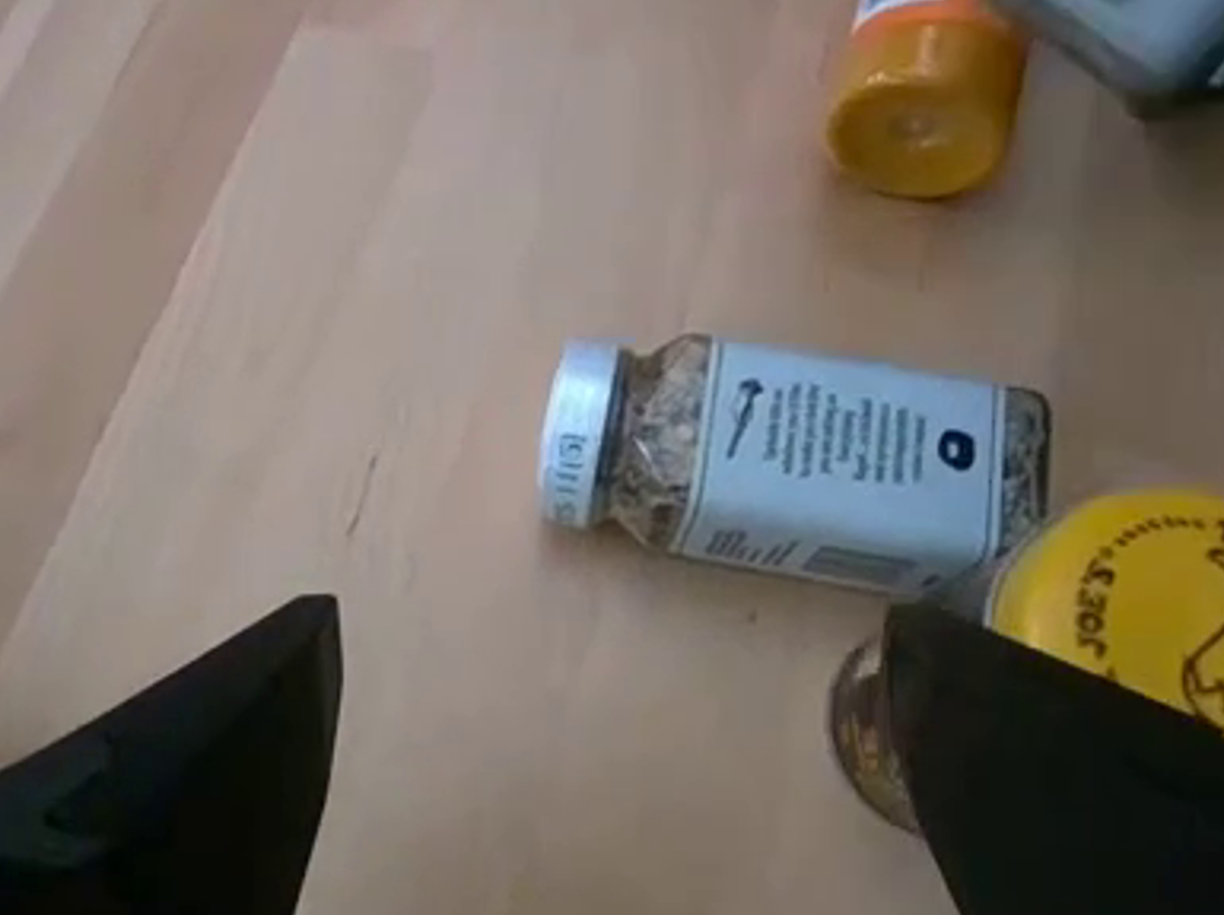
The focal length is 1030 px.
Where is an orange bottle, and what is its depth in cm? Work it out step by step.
Location: (923, 103)
Edge pixels: (856, 19), (1025, 62)
Apparent span = √((1025 - 856)² + (62 - 19)²) = 174 px
Physical span ≈ 4.3 cm
Distance = focal length · physical span / apparent span = 1030 · 4.3 / 174 = 25.5 cm
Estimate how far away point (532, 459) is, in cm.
27.3
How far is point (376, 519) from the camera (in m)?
0.271
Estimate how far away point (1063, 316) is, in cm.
27.7
